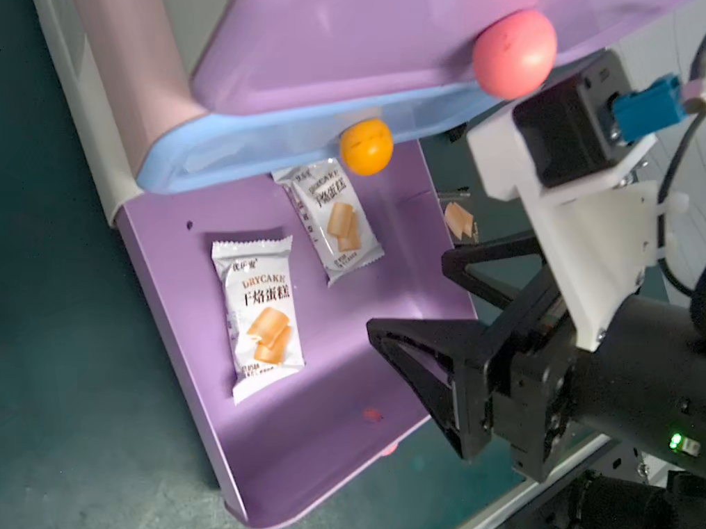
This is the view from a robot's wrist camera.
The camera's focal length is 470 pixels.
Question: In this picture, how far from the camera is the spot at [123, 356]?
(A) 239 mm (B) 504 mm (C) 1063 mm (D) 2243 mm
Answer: A

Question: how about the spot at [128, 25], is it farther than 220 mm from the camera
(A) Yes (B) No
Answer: B

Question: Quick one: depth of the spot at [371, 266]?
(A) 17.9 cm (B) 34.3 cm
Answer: B

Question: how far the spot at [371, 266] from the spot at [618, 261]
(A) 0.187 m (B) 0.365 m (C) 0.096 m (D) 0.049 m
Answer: A

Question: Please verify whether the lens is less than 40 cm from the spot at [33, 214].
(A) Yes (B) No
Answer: A

